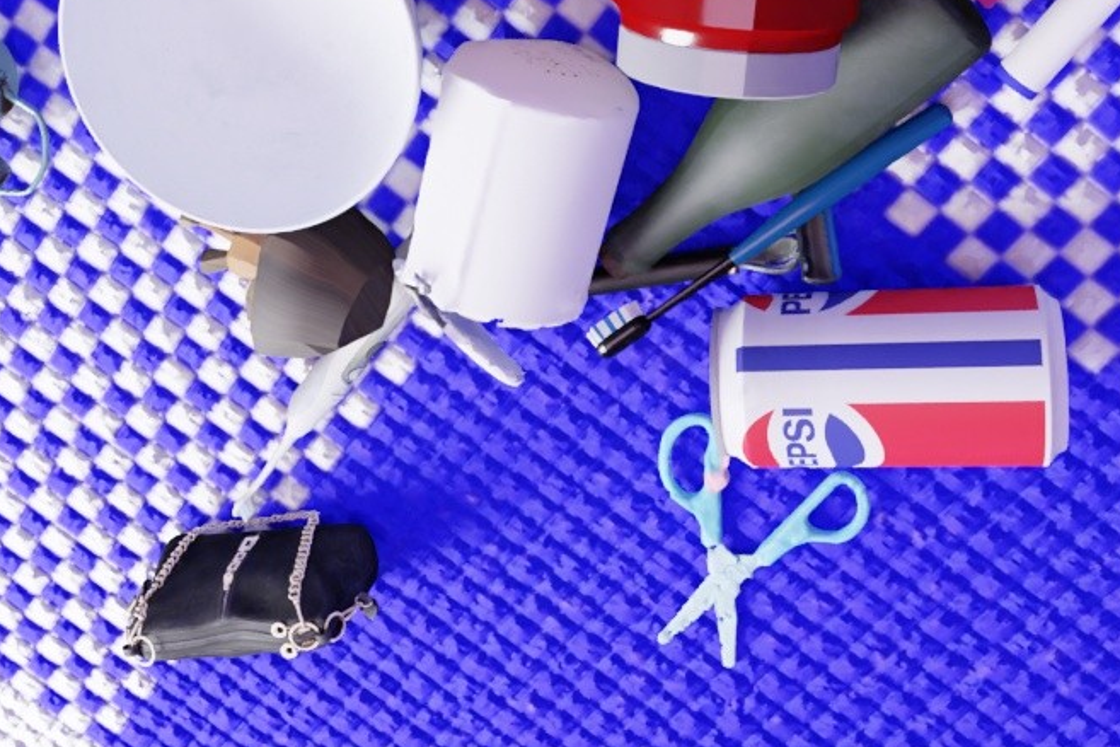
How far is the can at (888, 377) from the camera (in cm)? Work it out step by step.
Edge pixels: (711, 386), (1066, 375)
Actual span parallel to the image plane: about 14.1 cm
Span in the image = sqrt((1066 - 711)^2 + (386 - 375)^2) = 355 px
Focal length: about 1560 px
Distance = focal length * actual span / span in the image = 1560 * 14.1 / 355 = 62.0 cm
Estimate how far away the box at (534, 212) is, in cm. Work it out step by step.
Edge pixels: (564, 41), (477, 365)
Actual span parallel to the image plane: about 13.3 cm
Span in the image = sqrt((564 - 477)^2 + (365 - 41)^2) = 335 px
Distance = focal length * actual span / span in the image = 1560 * 13.3 / 335 = 61.9 cm
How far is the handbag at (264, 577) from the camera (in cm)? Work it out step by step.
Edge pixels: (130, 611), (376, 605)
Actual span parallel to the image plane: about 11.5 cm
Span in the image = sqrt((376 - 130)^2 + (611 - 605)^2) = 246 px
Distance = focal length * actual span / span in the image = 1560 * 11.5 / 246 = 72.9 cm
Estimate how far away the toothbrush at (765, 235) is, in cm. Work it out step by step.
Edge pixels: (593, 348), (947, 111)
Actual span parallel to the image plane: about 16.9 cm
Span in the image = sqrt((947 - 593)^2 + (348 - 111)^2) = 426 px
Distance = focal length * actual span / span in the image = 1560 * 16.9 / 426 = 61.9 cm
